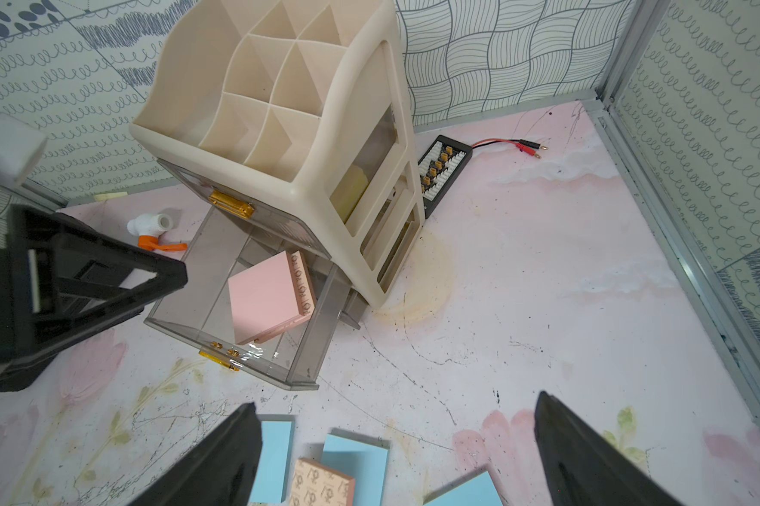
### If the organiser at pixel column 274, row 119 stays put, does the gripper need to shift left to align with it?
Yep

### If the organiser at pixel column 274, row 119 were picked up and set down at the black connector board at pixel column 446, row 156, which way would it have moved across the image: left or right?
Right

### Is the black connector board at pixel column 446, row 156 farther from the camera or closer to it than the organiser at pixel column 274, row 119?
Farther

